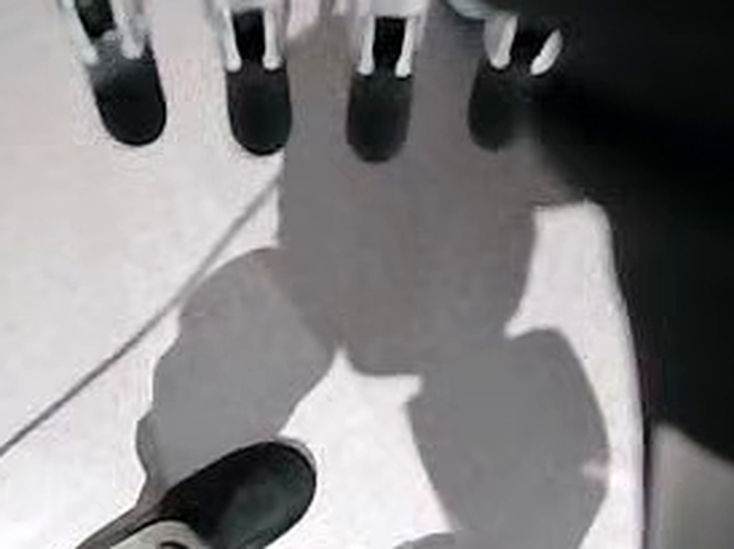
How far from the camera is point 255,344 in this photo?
636 millimetres

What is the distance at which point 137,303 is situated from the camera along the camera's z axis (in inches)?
24.75

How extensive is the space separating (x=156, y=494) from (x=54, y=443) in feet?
0.27

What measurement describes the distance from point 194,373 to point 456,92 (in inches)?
13.06

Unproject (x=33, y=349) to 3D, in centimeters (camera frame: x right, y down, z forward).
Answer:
(-24.9, 5.5, 59.8)

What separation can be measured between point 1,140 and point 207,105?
6.37 inches

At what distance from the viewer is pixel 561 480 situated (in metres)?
0.65

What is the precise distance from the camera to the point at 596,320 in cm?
70.4

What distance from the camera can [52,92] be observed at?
66.8cm

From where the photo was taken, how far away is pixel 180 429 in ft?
1.97

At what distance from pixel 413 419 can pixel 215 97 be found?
30.5 cm

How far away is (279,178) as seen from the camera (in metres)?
0.69

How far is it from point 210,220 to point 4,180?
15.8 centimetres

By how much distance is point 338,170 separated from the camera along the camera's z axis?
2.299 ft

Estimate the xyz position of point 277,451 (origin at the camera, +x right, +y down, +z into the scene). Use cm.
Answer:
(-6.9, 13.5, 61.4)

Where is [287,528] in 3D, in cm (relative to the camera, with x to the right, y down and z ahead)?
(-6.0, 19.1, 59.4)

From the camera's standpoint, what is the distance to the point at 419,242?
693 millimetres
